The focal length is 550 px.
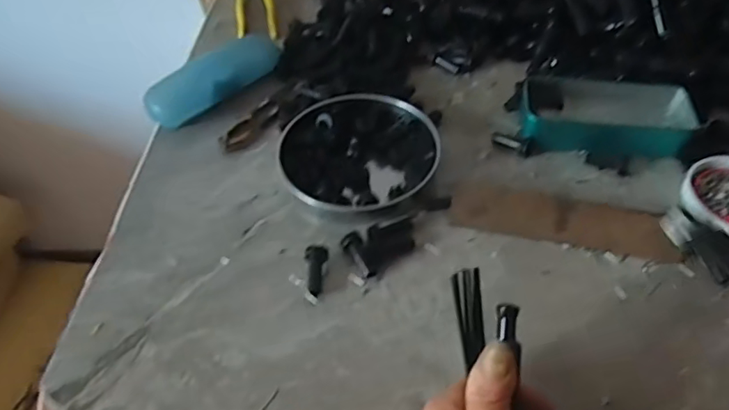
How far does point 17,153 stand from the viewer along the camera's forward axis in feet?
4.33

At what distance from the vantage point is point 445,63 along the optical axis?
1.986 feet

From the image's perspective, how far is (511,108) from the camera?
553 mm

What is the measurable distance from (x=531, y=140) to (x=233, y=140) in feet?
0.92

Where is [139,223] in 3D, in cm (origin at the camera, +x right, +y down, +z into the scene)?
(-18.5, 1.6, 46.7)

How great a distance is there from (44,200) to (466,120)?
47.50 inches

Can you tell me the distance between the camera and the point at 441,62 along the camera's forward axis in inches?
23.90

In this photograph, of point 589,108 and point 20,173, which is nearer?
point 589,108

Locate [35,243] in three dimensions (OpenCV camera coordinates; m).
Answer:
(-0.770, 0.090, 1.340)

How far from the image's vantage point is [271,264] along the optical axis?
0.44 m

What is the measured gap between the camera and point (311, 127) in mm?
515

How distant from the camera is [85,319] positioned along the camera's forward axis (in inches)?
16.22

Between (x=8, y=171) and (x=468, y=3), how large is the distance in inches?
44.95

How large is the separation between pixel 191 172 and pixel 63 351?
0.18m

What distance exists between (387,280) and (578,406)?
0.518ft

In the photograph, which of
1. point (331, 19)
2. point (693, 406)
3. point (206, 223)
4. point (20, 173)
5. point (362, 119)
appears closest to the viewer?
point (693, 406)

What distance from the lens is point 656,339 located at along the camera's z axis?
38.0 centimetres

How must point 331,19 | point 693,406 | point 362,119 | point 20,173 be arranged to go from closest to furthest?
point 693,406, point 362,119, point 331,19, point 20,173

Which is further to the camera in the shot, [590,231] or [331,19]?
[331,19]

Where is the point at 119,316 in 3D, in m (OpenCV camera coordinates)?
(-0.181, 0.083, 0.419)

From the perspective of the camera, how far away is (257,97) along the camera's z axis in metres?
0.60

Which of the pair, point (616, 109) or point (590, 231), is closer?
point (590, 231)

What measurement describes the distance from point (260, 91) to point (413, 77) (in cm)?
16.5
